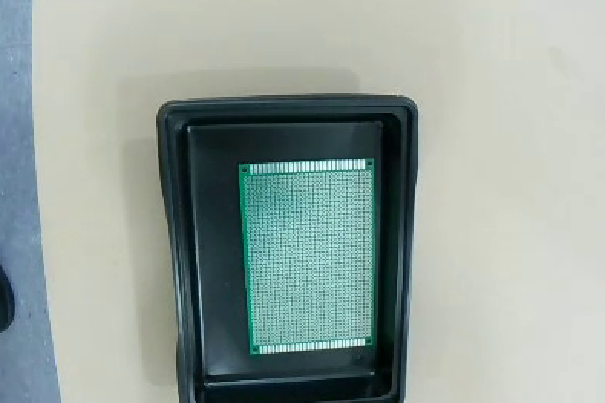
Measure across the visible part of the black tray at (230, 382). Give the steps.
Real span ≈ 13.0 cm
Edge pixels: (173, 262), (409, 253)
Span in pixels = √((409 - 173)² + (262 - 253)²) = 236 px
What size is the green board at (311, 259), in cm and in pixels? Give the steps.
Real span ≈ 11.8 cm
Edge pixels: (306, 161), (316, 350)
Span in pixels = √((316 - 306)² + (350 - 161)²) = 189 px
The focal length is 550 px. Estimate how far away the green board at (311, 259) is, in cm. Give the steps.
Distance = focal length × real span / span in pixels = 550 × 11.8 / 189 = 34.3 cm
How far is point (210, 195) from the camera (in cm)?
31.5
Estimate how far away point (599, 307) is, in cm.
35.9
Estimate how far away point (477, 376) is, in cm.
36.6
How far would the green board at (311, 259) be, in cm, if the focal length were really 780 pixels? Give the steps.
Distance = focal length × real span / span in pixels = 780 × 11.8 / 189 = 48.7 cm
